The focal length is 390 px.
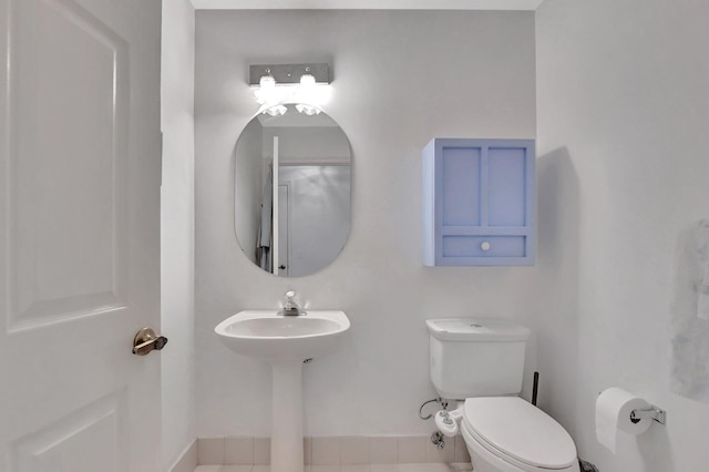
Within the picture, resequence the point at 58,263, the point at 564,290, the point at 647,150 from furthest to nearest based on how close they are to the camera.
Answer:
the point at 564,290 > the point at 647,150 > the point at 58,263

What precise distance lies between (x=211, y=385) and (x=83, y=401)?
57.6 inches

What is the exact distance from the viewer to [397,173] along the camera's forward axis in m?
2.09

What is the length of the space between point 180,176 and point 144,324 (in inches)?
46.6

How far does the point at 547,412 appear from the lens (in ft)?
6.47

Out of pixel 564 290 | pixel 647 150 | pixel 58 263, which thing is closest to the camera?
pixel 58 263

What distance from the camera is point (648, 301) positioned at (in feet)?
4.42

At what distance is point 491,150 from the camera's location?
186cm

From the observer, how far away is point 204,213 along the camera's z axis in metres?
2.09

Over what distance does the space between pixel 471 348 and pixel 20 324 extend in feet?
5.59

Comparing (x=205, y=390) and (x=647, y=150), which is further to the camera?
(x=205, y=390)

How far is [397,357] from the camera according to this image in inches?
82.0

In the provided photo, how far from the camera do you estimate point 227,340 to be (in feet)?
5.46

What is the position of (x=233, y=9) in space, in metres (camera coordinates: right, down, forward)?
(-0.65, -1.20, 2.08)

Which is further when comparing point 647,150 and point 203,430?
point 203,430

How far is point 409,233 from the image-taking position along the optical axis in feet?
6.84

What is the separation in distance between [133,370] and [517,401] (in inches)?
62.6

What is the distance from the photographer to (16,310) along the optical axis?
0.60 metres

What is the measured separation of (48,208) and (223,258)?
144cm

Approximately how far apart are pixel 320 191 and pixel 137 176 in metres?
1.27

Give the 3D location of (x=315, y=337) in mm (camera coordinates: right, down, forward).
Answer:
(-168, 433, 1669)

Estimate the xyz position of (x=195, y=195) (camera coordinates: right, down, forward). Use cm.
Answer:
(-85, -22, 209)

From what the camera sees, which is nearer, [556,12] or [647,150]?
[647,150]
